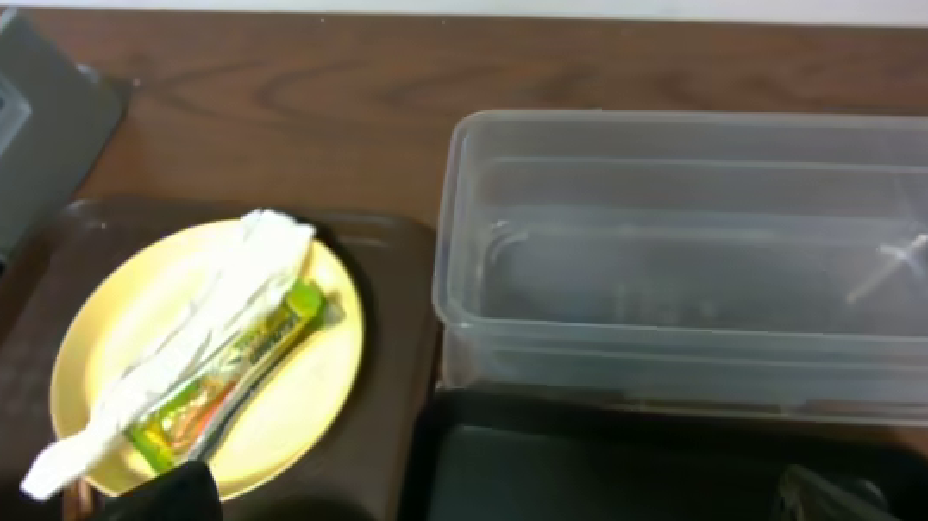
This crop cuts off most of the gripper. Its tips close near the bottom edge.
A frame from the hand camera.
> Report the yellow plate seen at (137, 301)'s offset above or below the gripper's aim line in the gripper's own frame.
The TCP, moving up or down in the gripper's frame to center on the yellow plate seen at (137, 301), needs to go 2.9 in down.
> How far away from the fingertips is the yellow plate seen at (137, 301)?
Around 13.8 in to the yellow plate seen at (137, 301).
